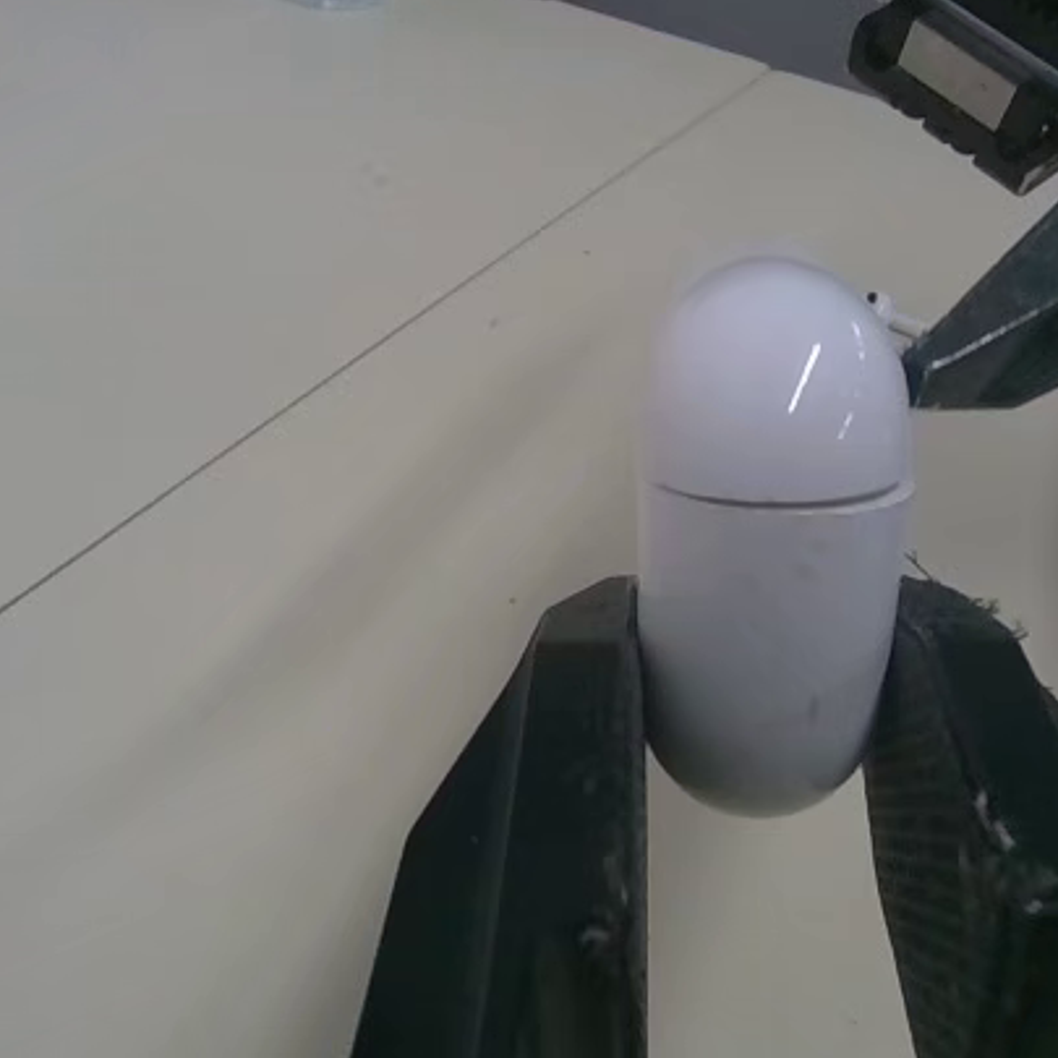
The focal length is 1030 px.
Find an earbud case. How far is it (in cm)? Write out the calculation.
Position in the image: (771, 630)
Edge pixels: (758, 816), (788, 263)
Size in pixels = sqrt((788 - 758)^2 + (816 - 263)^2) = 554 px
True size ≈ 4.3 cm
Depth = focal length * true size / size in pixels = 1030 * 4.3 / 554 = 8.0 cm
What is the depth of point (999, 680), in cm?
7.2
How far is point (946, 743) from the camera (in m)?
0.067
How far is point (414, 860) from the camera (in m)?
0.064
